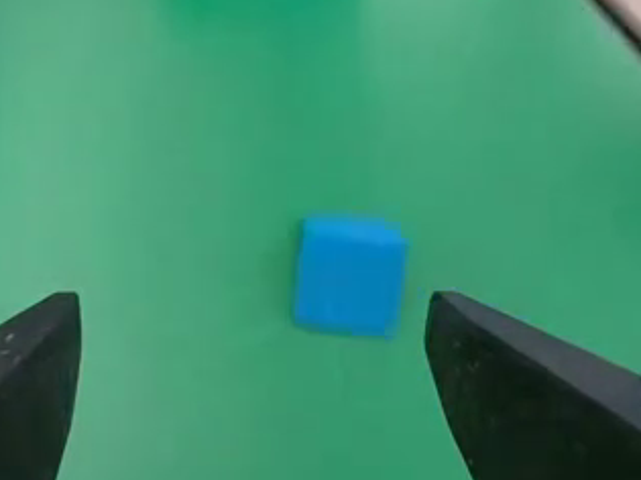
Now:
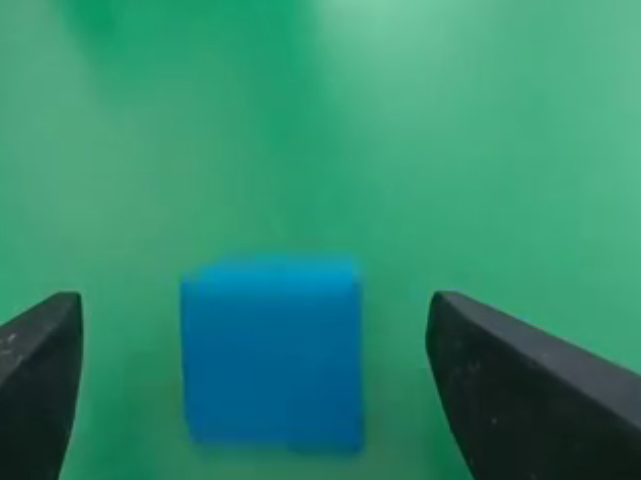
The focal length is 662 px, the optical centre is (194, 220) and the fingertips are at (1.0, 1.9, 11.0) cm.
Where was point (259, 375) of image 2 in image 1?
[331, 291]
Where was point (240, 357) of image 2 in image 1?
[322, 279]
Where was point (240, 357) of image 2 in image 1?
[322, 279]
